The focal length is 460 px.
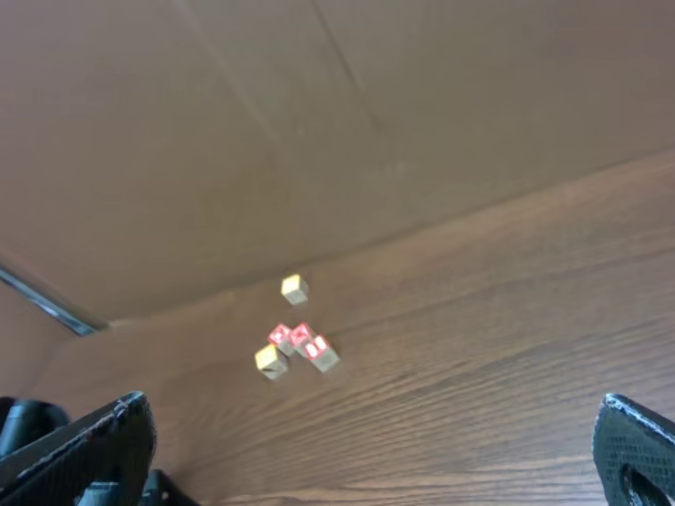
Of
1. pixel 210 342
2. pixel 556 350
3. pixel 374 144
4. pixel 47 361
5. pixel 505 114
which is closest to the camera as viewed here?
pixel 556 350

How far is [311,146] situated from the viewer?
63.6 centimetres

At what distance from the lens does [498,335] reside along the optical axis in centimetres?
51.1

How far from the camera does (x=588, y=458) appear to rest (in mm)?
382

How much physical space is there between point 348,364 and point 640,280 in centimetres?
35.8

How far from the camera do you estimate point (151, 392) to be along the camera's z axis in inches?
30.58

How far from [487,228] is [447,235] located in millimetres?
59

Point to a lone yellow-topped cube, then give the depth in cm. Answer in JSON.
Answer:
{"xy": [294, 287], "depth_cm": 71.1}

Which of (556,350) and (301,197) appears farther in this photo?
(301,197)

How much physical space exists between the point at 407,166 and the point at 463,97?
4.84 inches

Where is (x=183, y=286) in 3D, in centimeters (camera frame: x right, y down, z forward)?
(-29.2, 6.3, 89.5)

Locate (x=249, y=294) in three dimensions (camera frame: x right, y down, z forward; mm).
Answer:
(-155, 74, 827)

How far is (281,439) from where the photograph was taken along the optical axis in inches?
22.49

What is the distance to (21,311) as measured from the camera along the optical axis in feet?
3.326

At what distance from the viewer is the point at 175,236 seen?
0.801 m

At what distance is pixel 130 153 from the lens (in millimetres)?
689

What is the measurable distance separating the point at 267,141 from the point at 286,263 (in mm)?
241
